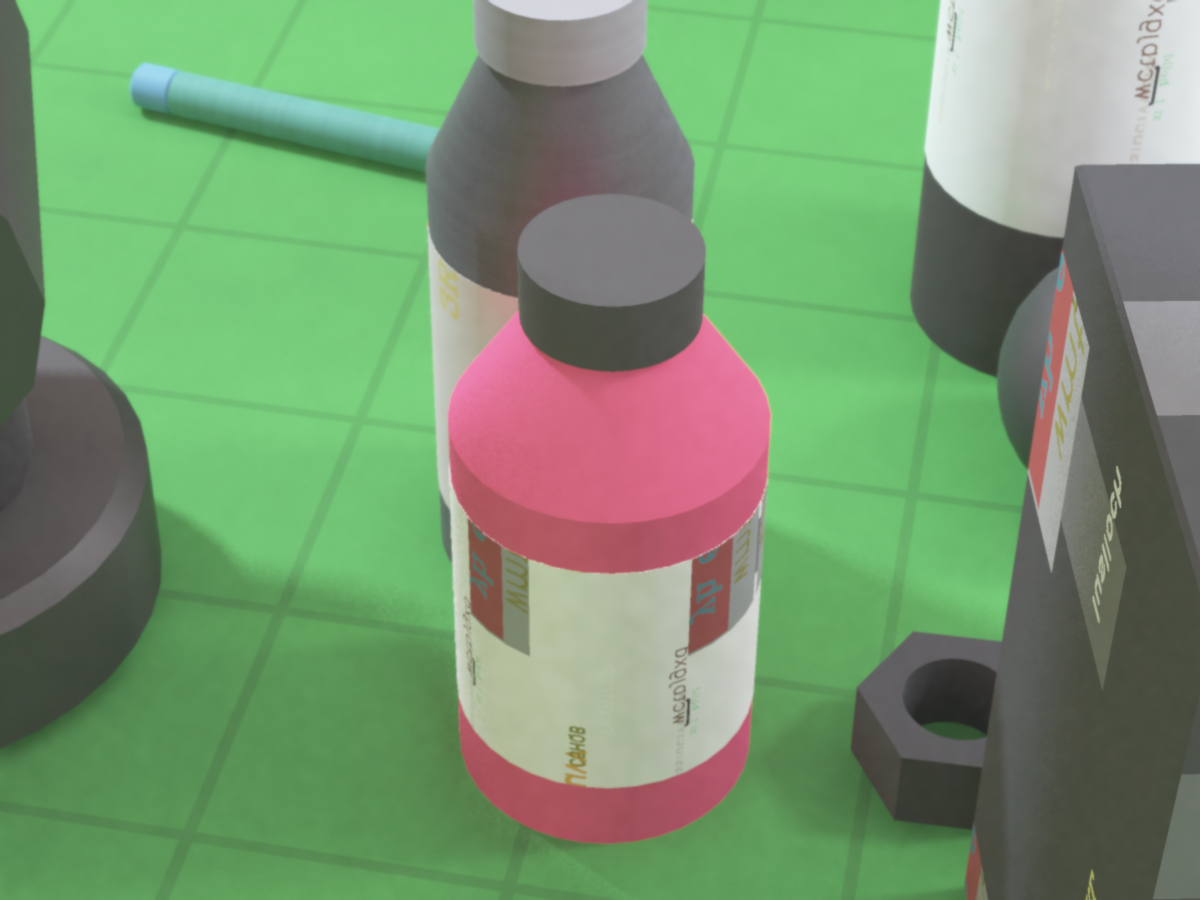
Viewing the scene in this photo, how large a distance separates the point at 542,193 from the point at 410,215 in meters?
0.165

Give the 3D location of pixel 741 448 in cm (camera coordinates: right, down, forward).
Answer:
(2.3, 0.0, 42.7)

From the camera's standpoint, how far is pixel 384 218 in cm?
61.2

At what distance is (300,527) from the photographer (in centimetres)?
53.1

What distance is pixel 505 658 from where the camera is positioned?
0.447 meters

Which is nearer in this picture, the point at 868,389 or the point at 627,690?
the point at 627,690

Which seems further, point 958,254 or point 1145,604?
point 958,254

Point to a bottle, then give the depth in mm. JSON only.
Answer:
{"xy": [607, 533], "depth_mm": 419}

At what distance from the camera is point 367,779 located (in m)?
0.480

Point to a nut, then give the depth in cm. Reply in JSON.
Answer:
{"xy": [914, 700], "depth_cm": 48.5}

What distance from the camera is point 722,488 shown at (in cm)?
42.3

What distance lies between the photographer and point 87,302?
587 millimetres

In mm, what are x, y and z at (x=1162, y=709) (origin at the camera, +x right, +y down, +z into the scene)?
(68, 31, 316)

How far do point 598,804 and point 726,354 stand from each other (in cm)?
8.7

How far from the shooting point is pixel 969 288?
22.05 inches

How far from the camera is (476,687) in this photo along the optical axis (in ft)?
1.510

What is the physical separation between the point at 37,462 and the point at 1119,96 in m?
0.222

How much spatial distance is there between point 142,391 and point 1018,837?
237mm

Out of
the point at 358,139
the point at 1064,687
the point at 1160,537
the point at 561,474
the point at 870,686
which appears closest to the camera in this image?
the point at 1160,537
